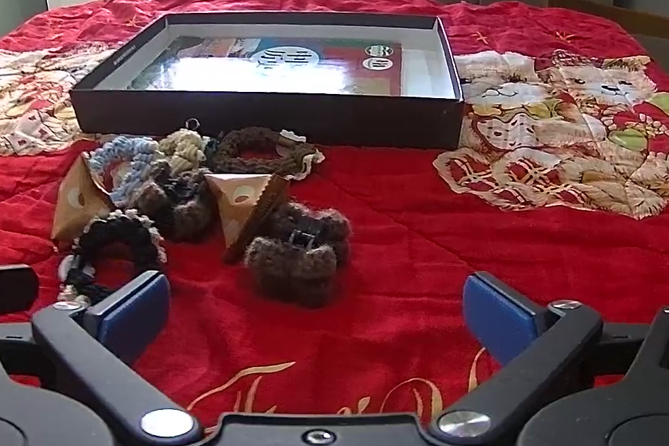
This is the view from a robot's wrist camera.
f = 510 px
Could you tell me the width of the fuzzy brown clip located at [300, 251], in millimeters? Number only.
44

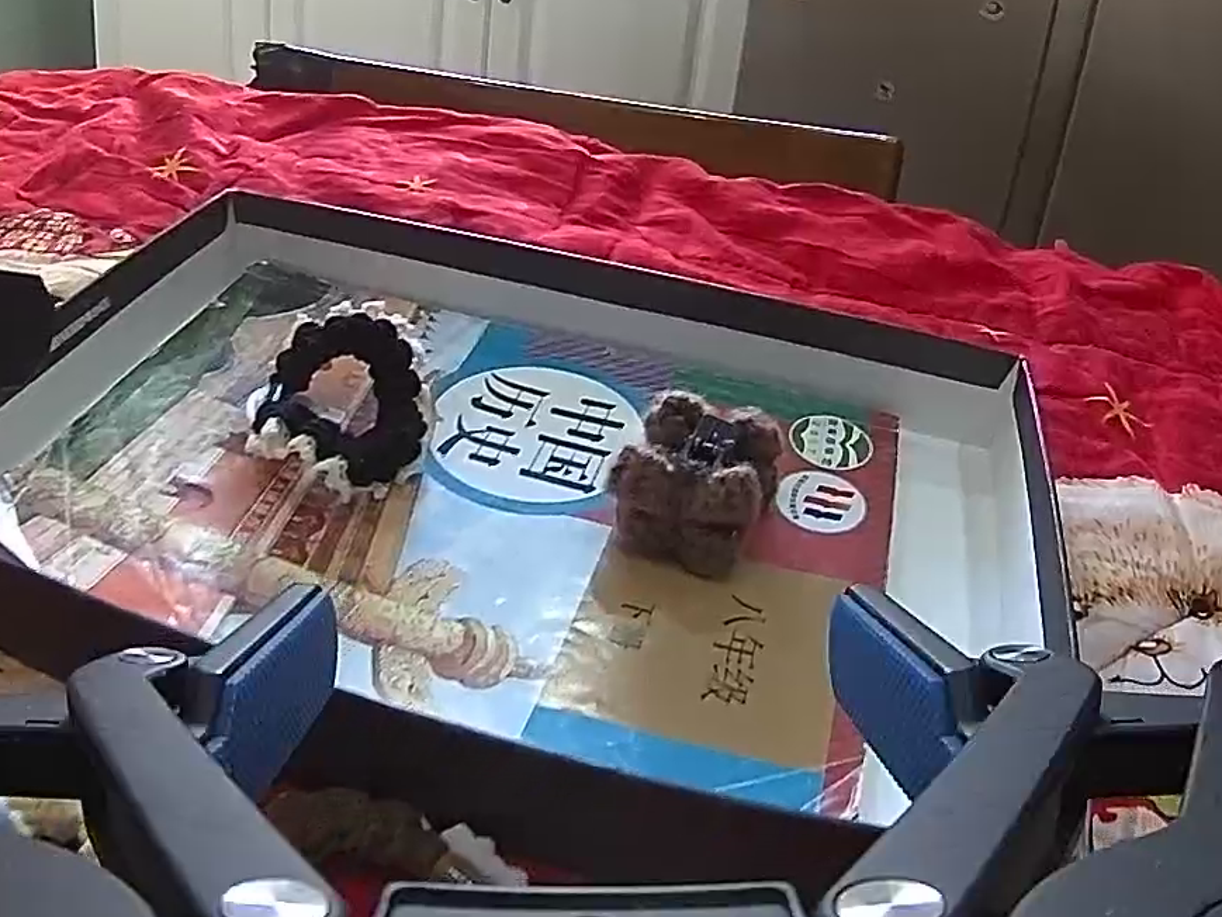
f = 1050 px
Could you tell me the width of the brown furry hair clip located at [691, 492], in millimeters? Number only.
45

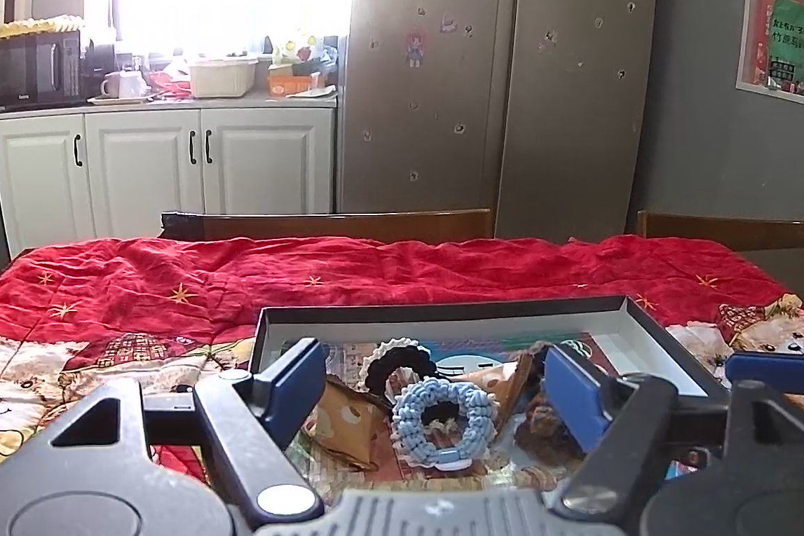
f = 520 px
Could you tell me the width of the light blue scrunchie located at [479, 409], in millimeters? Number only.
62

